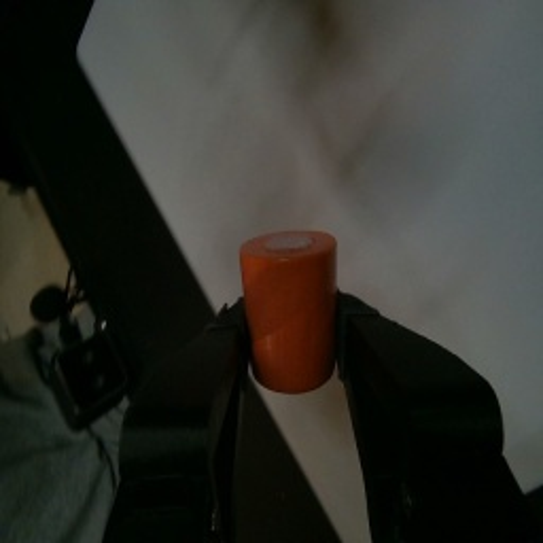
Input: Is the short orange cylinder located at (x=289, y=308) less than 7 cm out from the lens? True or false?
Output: False.
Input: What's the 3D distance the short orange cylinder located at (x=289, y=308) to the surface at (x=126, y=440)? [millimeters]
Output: 51
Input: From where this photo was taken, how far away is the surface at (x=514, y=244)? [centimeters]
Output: 15.0
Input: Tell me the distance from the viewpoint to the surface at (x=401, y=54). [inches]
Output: 6.4
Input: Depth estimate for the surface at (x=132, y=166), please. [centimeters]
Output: 25.1
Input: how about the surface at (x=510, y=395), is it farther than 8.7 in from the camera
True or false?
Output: False.
